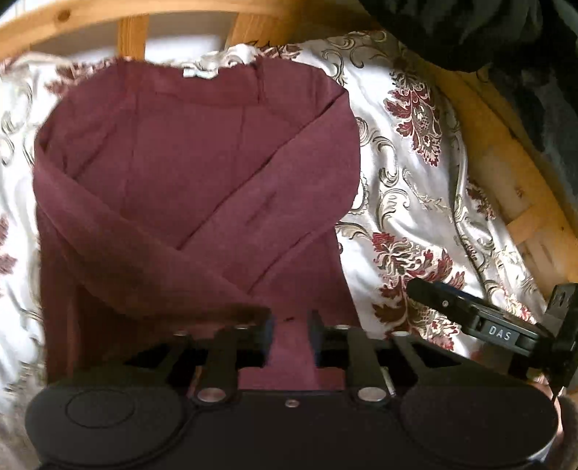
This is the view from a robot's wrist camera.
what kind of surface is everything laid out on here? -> a bed with a patterned cover
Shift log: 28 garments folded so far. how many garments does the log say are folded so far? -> The log says 28 garments have been folded so far.
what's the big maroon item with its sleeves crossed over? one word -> shirt
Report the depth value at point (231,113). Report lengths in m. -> 0.306 meters.
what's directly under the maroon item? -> white floral fabric
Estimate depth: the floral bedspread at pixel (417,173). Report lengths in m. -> 0.384 meters.
